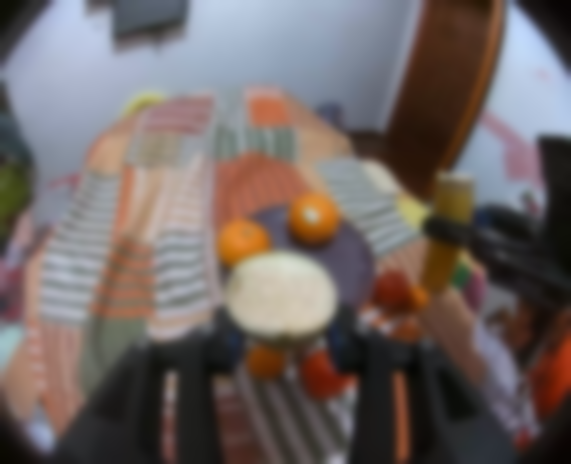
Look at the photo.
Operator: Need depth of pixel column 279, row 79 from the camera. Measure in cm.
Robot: 120.1cm from the camera.
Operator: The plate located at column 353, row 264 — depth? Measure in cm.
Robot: I'd say 27.0cm.
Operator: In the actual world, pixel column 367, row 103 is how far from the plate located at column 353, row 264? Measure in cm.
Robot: About 198.0cm.
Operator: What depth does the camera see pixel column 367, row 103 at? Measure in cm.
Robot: Roughly 168.8cm.
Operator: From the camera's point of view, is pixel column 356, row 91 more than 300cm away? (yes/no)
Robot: No
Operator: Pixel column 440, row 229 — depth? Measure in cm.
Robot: Pixel column 440, row 229 sits about 12.8cm away.
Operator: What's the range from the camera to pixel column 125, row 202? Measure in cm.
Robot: I'd say 30.4cm.
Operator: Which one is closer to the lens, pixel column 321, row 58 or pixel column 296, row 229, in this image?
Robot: The closer one is pixel column 296, row 229.
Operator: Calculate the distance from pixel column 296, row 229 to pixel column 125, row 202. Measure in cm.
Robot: Roughly 29.7cm.
